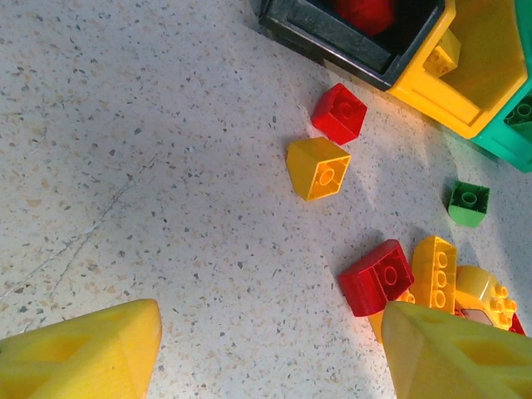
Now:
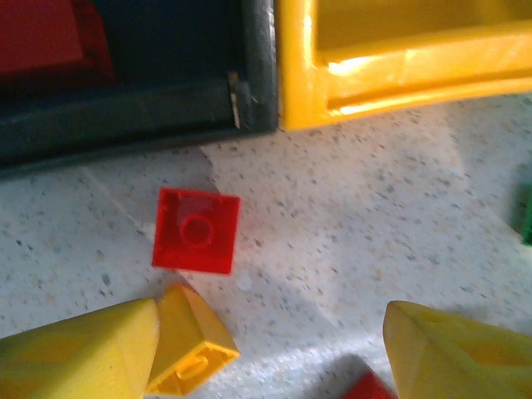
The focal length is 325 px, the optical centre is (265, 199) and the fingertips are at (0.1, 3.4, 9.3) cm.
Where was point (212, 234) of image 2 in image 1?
[352, 117]
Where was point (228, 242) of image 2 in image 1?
[357, 127]
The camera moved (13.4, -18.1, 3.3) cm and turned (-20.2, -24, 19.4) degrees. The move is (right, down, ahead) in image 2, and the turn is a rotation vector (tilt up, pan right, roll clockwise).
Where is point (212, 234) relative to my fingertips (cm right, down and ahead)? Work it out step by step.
Same point in image 1: (352, 117)
Lens distortion: small
Without the rotation = (352, 117) rotated by (20.2, 24, -19.4) degrees = (491, -134)
Parallax in y = -134 - 234 = -368 px
Pixels from centre = -134 - 199 = -333 px
Depth = (focal length · move down - pixels from centre · move ahead) / parallax = (325 · (-18.1) - (-333) · 3.3) / (-368) = (-5882.5 - (-1098.9)) / (-368) = -4783.6 / (-368) = 13.0 cm
Right of the camera = (x - centre x) · depth / focal length = (212 - 265) · 13.0 / 325 = -2.1 cm
Down from the camera = (y - centre y) · depth / focal length = (234 - 199) · 13.0 / 325 = 1.4 cm
From the fingertips = (right, down, depth) - fingertips = (-2.1, 1.4, 13.0) - (0.1, 3.4, 9.3) = (-2.2, -2.0, 3.7) cm
If I closed now, would that point be between the fingertips? no
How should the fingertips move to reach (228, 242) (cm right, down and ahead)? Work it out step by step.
Same point in image 1: (357, 127)
Lens distortion: small
Without the rotation = (357, 127) rotated by (20.2, 24, -19.4) degrees = (503, -122)
Parallax in y = -122 - 242 = -364 px
Pixels from centre = -122 - 199 = -321 px
Depth = (focal length · move down - pixels from centre · move ahead) / parallax = (325 · (-18.1) - (-321) · 3.3) / (-364) = (-5882.5 - (-1059.3)) / (-364) = -4823.2 / (-364) = 13.3 cm
Right of the camera = (x - centre x) · depth / focal length = (228 - 265) · 13.3 / 325 = -1.5 cm
Down from the camera = (y - centre y) · depth / focal length = (242 - 199) · 13.3 / 325 = 1.8 cm
From the fingertips = (right, down, depth) - fingertips = (-1.5, 1.8, 13.3) - (0.1, 3.4, 9.3) = (-1.6, -1.6, 4.0) cm
If I closed now, would that point be between the fingertips? no
